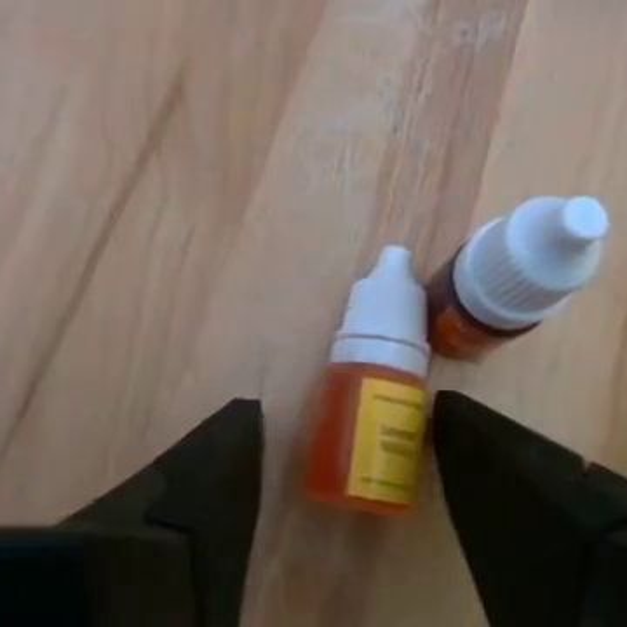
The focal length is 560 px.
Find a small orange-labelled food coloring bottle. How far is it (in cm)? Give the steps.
Pixel: (368, 415)
Opposite edges: (362, 508), (380, 254)
Size in the image = √((380 − 362)² + (508 − 254)²) = 255 px
Physical size ≈ 4.7 cm
Distance from the camera = focal length × physical size ÷ size in the image = 560 × 4.7 ÷ 255 = 10.3 cm
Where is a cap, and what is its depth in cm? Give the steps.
Pixel: (380, 338)
Opposite edges: (349, 301), (426, 314)
Size in the image = √((426 − 349)² + (314 − 301)²) = 78 px
Physical size ≈ 1.4 cm
Distance from the camera = focal length × physical size ÷ size in the image = 560 × 1.4 ÷ 78 = 10.1 cm
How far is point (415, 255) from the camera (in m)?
0.114
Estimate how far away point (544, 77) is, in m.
0.128
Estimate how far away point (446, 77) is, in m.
0.126
